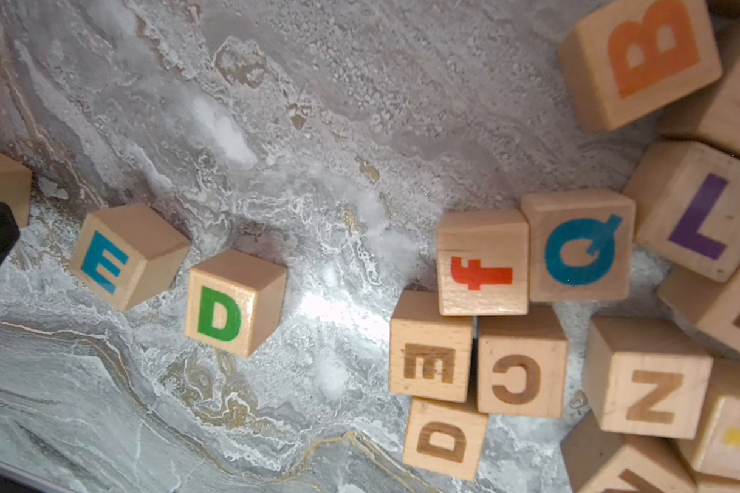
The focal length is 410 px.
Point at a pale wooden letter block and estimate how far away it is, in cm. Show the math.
Position in the image: (636, 56)
Edges: (616, 0), (667, 103)
Size in the image = √((667 − 616)² + (103 − 0)²) = 115 px
Actual size ≈ 2.9 cm
Distance from the camera = focal length × actual size / size in the image = 410 × 2.9 / 115 = 10.3 cm
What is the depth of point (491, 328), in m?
0.147
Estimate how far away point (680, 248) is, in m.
0.123
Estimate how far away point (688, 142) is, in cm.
11.7
